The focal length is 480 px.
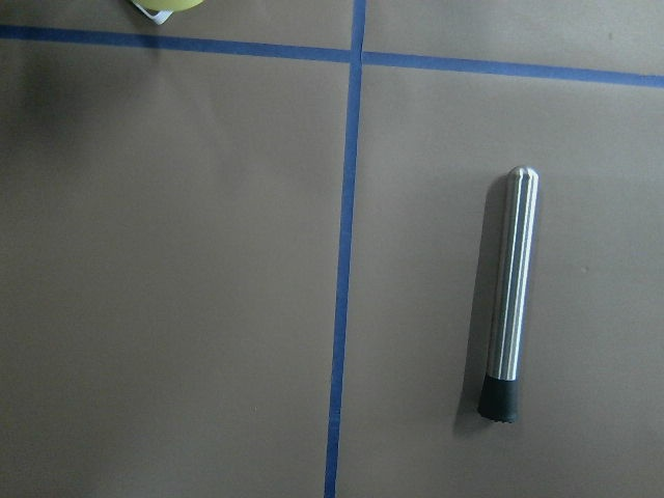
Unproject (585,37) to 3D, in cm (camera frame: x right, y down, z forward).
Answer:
(20.3, -17.2, 38.6)

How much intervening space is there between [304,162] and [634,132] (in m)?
0.274

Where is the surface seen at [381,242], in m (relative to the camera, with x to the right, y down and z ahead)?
(0.040, -0.008, 0.396)

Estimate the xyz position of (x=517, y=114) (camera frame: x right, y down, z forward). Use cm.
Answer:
(15.0, -11.1, 39.1)

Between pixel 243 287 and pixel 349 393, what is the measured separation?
0.127 metres

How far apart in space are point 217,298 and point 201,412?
0.099 meters

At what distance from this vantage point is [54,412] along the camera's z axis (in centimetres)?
39.8

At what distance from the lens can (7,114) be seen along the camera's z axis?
0.369 m

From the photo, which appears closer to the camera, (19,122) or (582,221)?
(19,122)

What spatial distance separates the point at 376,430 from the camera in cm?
41.6

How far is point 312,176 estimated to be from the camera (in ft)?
1.270

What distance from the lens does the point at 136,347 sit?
396 mm

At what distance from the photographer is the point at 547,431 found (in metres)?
0.426

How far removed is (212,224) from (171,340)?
0.102 m

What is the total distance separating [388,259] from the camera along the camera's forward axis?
0.398 m

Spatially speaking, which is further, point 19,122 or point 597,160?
point 597,160

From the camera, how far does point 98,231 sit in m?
0.383

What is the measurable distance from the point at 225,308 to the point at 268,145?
13.7 centimetres

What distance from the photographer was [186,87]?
37.4 centimetres

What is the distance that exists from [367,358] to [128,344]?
19.8 centimetres

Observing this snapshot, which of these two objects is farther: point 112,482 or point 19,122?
point 112,482
